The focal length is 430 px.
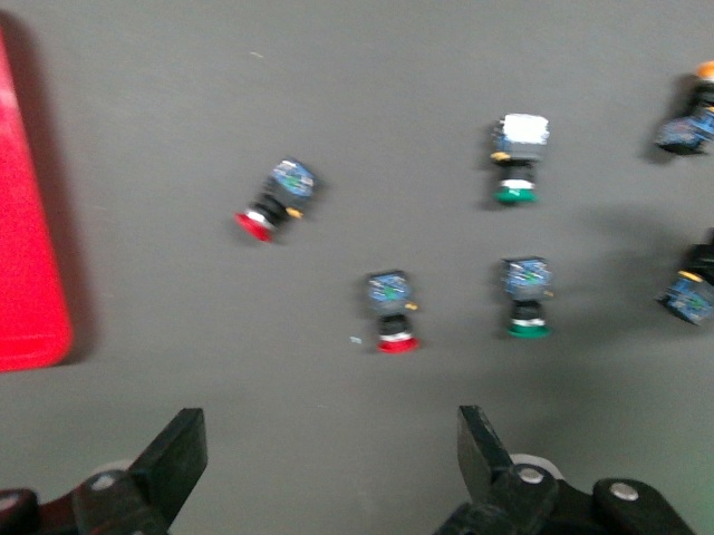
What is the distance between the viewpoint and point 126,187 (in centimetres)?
41.3

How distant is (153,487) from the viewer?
11.5 centimetres

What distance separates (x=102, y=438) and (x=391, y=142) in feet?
1.414

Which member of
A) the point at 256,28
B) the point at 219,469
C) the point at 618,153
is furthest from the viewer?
the point at 219,469

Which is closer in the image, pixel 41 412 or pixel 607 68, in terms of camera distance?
pixel 607 68

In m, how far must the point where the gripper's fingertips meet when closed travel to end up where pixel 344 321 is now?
0.281

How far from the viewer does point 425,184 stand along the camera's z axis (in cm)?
42.4

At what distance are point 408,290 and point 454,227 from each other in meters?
0.078

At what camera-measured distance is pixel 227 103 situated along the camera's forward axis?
404mm

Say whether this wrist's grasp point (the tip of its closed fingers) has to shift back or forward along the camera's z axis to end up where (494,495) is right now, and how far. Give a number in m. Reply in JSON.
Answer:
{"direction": "back", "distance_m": 0.065}

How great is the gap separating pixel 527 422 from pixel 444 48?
39.6 cm

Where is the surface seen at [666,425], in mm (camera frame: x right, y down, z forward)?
(343, 172, 481)

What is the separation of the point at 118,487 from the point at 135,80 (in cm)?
40.2

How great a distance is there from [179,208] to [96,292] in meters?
0.120

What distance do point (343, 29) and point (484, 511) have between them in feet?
1.362

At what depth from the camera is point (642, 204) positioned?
0.435 metres

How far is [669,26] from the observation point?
1.331 ft

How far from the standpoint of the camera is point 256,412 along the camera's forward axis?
1.505ft

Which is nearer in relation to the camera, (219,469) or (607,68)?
(607,68)

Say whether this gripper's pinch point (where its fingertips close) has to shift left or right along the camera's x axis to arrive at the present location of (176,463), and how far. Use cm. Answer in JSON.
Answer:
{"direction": "left", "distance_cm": 4.4}

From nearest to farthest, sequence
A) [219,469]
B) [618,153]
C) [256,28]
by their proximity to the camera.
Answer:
[256,28], [618,153], [219,469]

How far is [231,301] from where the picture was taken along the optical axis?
0.437 m

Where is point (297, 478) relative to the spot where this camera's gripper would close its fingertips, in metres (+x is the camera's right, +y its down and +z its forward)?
(-0.059, 0.165, 0.309)

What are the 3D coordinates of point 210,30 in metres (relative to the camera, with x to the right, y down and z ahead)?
(-0.137, -0.221, 0.392)

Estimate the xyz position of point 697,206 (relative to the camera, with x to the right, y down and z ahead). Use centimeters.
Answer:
(34.4, -6.7, 43.7)

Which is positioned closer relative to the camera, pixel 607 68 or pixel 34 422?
pixel 607 68

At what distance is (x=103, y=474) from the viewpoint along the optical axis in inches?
4.21
